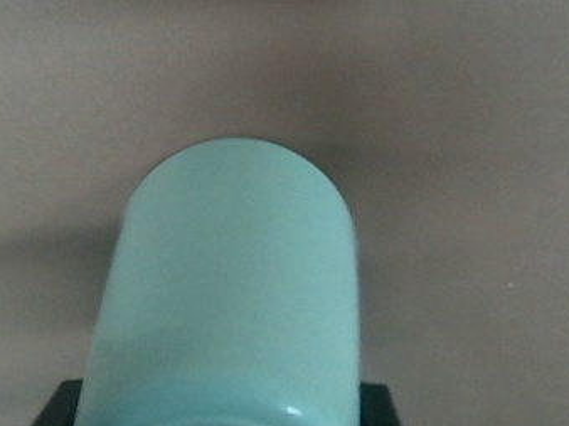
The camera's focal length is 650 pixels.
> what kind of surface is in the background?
a plain grayish-brown surface
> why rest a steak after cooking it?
so it keeps its juices
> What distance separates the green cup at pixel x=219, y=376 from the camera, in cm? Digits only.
12.1
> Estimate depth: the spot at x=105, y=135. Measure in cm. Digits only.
17.6
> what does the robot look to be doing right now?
It seems to be picking up or placing a cup-like object.
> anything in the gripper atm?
Yes, it appears to have a smooth, light teal, cup-like object between its dark fingers.
